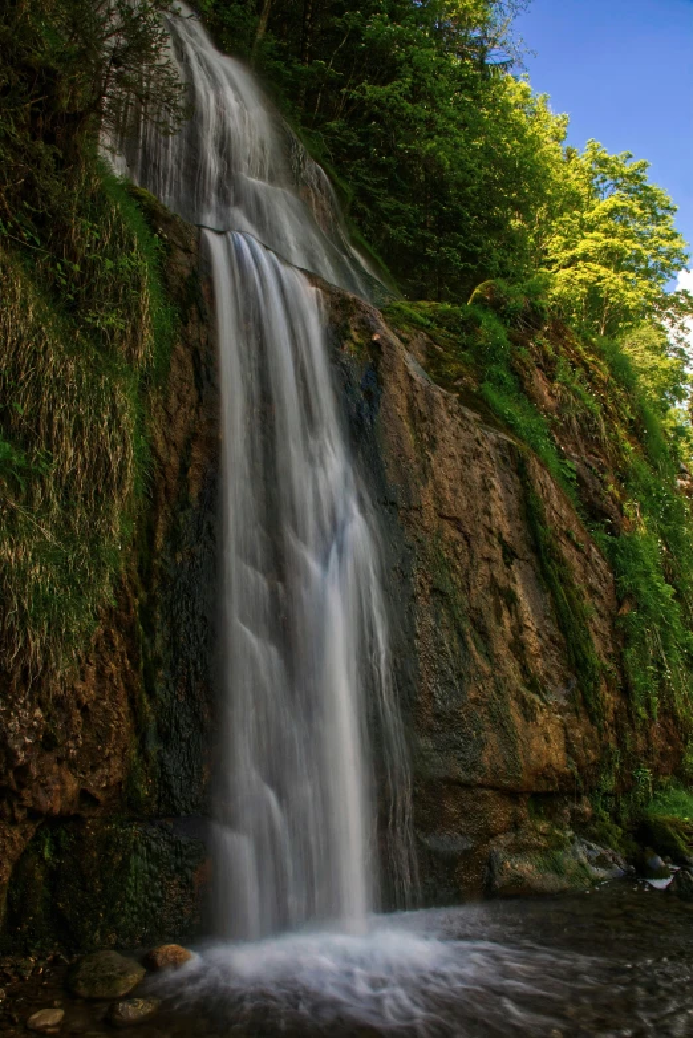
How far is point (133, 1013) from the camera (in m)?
3.39
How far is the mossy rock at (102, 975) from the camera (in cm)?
367.0
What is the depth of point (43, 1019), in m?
3.27
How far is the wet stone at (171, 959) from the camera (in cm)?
395.5
